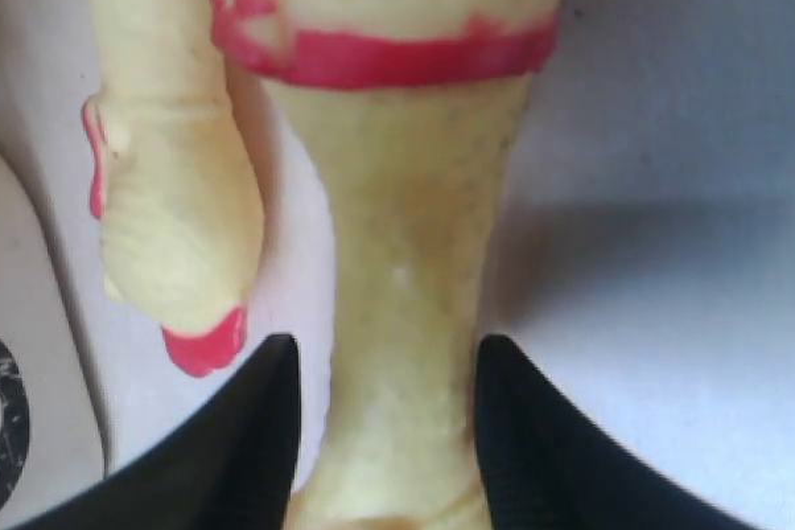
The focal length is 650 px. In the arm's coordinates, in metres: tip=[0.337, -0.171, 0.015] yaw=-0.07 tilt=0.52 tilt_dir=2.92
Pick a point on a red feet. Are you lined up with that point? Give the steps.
Red feet: pixel (197, 354)
Going straight down, the gripper lands at: (391, 379)
Error right in the image ~ -0.062 m
Error up in the image ~ -0.017 m (as if seen from straight overhead; perspective puts the point's pixel above the landing spot)
Image right, in the arm's axes = (cos(yaw), sin(yaw)) = (cos(-0.07), sin(-0.07)) = (0.998, -0.070)
Image up, in the arm's axes = (-sin(yaw), cos(yaw)) = (0.070, 0.998)
Move = error right * image right + error up * image up = -0.062 * (0.998, -0.070) + (-0.017) * (0.070, 0.998) = (-0.063, -0.013) m
New position = tip + move = (0.337, -0.171) + (-0.063, -0.013) = (0.274, -0.184) m
Length of the move = sqrt((-0.063)**2 + (-0.013)**2) = 0.064 m
Lined up (within 0.02 m)? 0.064 >= 0.02, so no
